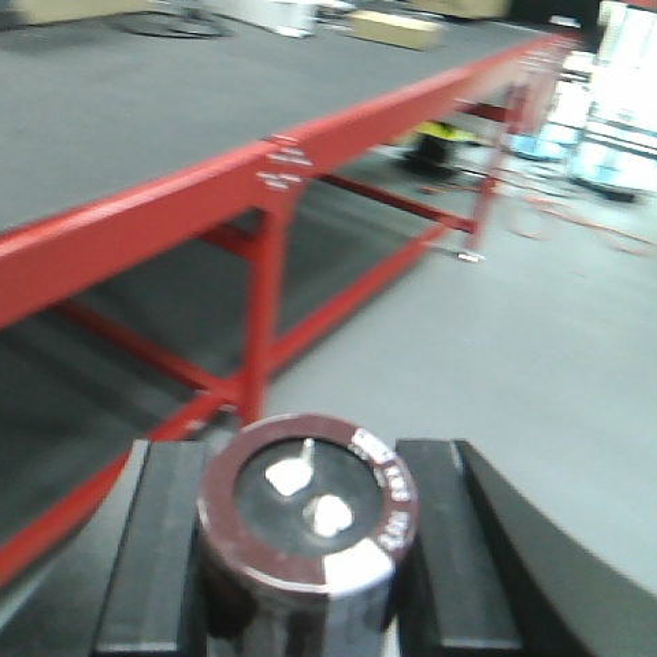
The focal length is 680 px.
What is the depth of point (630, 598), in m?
0.08
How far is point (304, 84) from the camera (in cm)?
116.9
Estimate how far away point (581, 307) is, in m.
2.29
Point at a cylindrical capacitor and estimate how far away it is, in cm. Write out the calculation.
Location: (307, 505)
Endpoints: (201, 535), (414, 535)
Apparent size = 414 - 201 = 213 px
True size ≈ 2.9 cm
Depth = focal length × true size / apparent size = 680 × 2.9 / 213 = 9.3 cm
